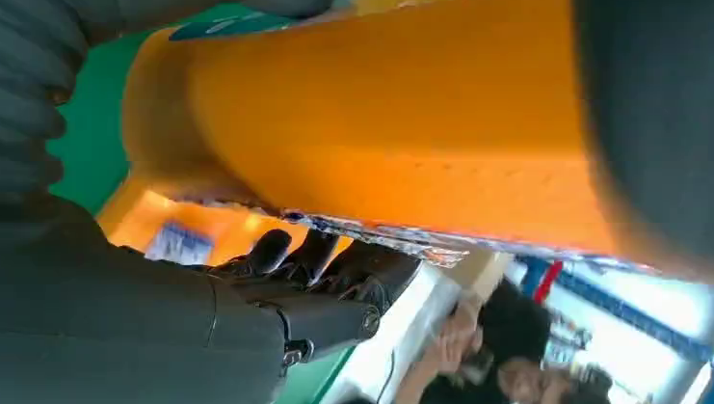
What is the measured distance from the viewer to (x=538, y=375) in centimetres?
123.9

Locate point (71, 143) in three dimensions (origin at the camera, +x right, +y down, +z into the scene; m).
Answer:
(-0.180, -0.037, 0.255)

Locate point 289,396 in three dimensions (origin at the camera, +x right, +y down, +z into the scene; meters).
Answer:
(-0.114, 0.329, 0.704)

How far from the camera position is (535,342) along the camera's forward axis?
1.437 metres

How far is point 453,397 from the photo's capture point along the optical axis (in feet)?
4.551

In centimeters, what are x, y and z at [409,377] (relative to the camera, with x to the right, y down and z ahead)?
(15.3, 52.0, 124.7)

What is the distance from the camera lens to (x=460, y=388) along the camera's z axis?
138.6 cm

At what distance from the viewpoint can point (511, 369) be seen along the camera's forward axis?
131.9cm

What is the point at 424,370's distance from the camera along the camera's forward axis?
1.234 metres

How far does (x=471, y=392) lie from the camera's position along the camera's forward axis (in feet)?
4.516

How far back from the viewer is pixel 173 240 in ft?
0.903

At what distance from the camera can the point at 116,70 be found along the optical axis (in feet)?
0.833

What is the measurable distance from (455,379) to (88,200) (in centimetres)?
135.2
